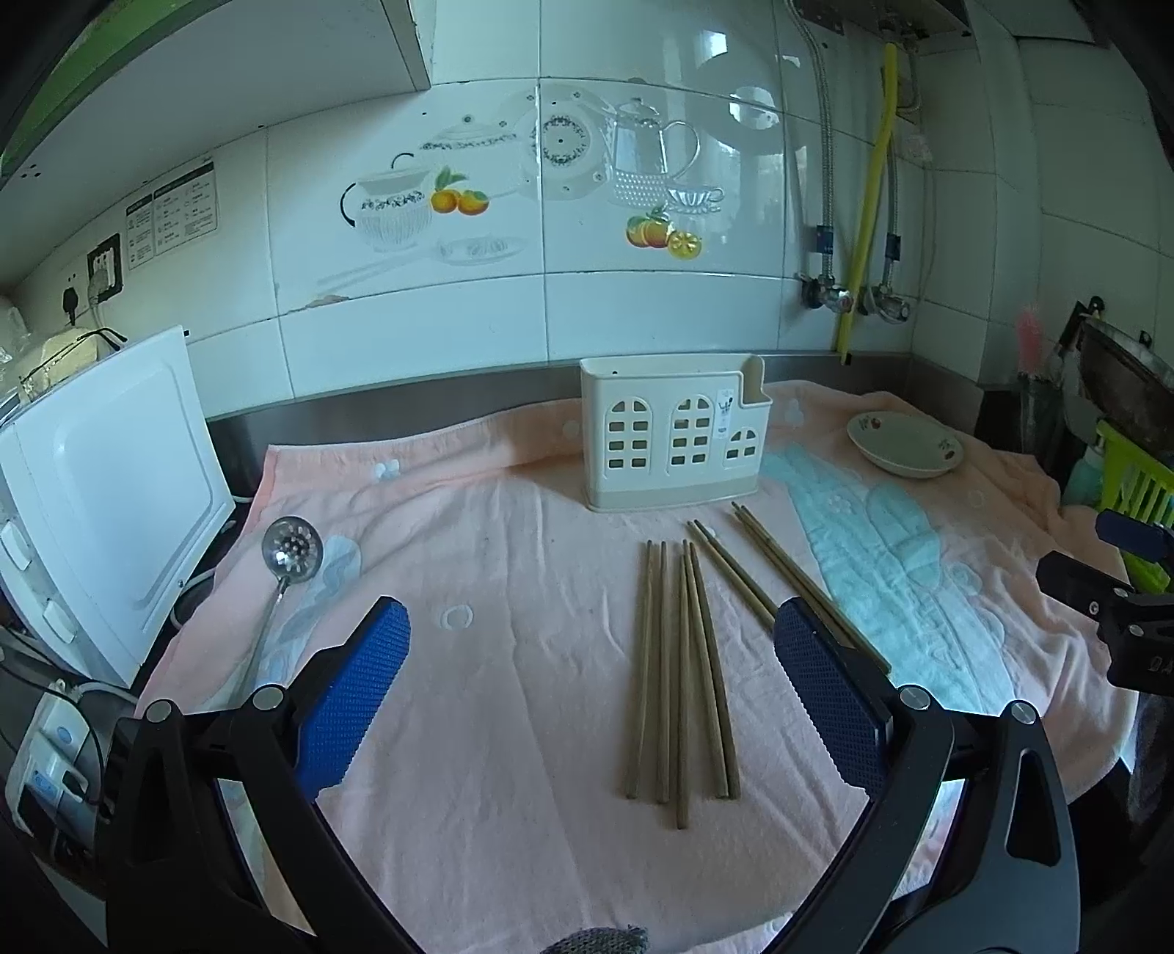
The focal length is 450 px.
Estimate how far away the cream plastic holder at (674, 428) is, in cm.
46.2
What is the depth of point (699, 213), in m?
0.487
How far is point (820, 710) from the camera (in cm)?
7.9
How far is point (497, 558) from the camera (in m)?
0.392
